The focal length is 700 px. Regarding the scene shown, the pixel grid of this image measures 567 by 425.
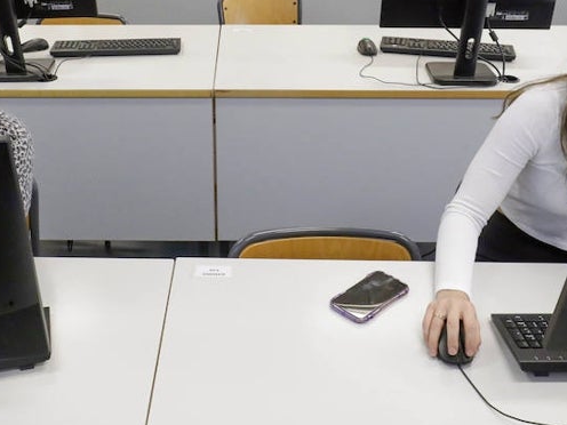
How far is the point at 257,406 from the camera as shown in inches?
43.2

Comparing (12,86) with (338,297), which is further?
(12,86)

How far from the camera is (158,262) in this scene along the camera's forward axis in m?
1.42

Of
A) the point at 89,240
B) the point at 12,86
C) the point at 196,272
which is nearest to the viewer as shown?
the point at 196,272

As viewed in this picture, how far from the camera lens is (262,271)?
1.40 meters

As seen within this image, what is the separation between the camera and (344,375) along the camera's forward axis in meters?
1.17

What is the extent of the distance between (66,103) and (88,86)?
9cm

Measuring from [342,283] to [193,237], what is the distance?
47.0 inches

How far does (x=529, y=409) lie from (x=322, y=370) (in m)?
0.31

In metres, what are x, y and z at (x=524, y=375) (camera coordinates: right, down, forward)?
(0.38, 0.26, 1.20)

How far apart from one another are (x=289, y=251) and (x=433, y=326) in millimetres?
408

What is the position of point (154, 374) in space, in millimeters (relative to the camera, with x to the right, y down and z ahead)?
(-214, 263, 1140)

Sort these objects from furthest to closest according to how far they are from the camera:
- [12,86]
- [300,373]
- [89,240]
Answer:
1. [89,240]
2. [12,86]
3. [300,373]

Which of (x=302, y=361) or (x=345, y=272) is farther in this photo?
(x=345, y=272)

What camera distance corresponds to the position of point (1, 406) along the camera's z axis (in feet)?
3.51

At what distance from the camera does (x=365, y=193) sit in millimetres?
2423

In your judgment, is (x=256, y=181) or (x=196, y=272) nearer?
(x=196, y=272)

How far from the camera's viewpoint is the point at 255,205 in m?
2.43

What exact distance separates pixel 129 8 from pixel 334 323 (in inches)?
108

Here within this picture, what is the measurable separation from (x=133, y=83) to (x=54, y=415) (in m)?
1.38

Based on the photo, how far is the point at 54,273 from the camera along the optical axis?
1.37 metres

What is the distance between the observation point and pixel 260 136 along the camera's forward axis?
2.28 m

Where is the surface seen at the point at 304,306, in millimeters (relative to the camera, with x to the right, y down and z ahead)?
(33, 171, 1309)
